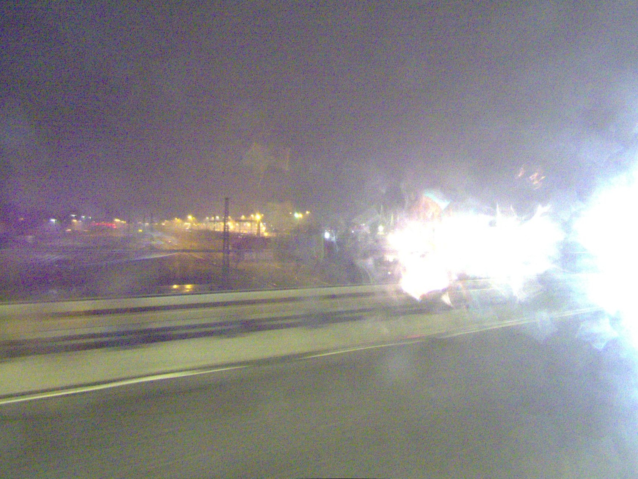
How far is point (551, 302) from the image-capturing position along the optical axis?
904 cm

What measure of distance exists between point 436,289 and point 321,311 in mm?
2217

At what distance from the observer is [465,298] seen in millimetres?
8839

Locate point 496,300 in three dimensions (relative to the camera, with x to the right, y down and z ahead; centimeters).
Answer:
(420, 138, 902)

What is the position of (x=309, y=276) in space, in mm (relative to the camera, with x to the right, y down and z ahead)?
(-217, 866, 9461)

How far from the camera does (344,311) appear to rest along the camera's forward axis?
7.37m

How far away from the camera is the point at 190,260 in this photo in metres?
8.13

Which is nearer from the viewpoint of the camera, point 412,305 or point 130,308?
point 130,308

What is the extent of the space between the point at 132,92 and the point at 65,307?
156 inches

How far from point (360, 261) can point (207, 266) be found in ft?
12.5

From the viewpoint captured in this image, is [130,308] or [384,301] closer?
[130,308]

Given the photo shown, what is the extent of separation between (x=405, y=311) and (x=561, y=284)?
5708 mm

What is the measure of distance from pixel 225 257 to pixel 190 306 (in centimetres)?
318

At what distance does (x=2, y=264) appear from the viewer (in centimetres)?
676

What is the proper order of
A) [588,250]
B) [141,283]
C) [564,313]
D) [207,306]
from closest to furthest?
[207,306] < [141,283] < [564,313] < [588,250]

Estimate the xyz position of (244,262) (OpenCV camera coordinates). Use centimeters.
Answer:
(-161, 49, 865)

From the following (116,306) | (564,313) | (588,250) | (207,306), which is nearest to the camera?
(116,306)

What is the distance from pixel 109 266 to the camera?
7.43 m

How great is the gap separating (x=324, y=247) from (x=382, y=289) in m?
2.85

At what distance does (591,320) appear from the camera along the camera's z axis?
7675mm

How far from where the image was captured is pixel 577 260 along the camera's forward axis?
1635 centimetres

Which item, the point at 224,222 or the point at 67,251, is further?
the point at 224,222

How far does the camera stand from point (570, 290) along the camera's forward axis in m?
10.3
